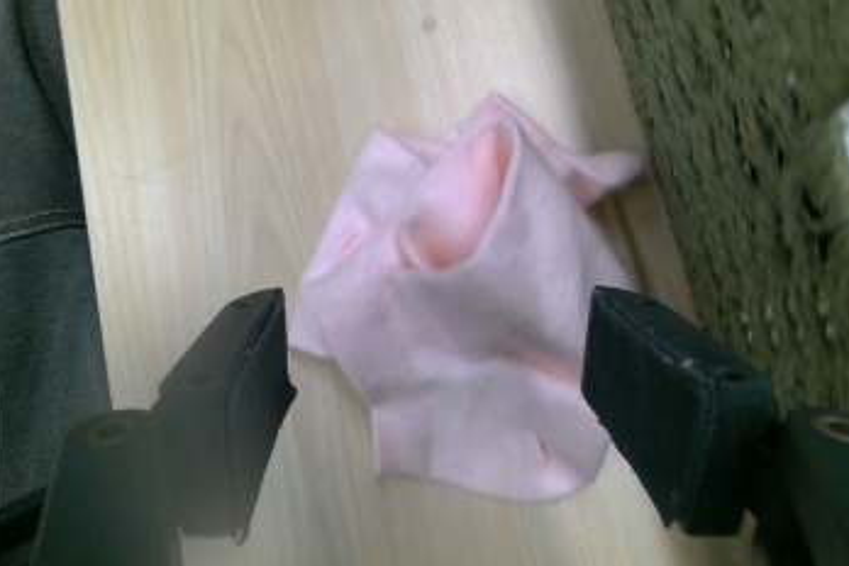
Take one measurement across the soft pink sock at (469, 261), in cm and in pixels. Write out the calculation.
True size ≈ 13.7 cm
Endpoints: (433, 477), (497, 95)
Apparent size = √((497 - 433)² + (477 - 95)²) = 387 px
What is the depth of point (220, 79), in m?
0.210
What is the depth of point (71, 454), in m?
0.062
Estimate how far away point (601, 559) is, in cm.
16.9
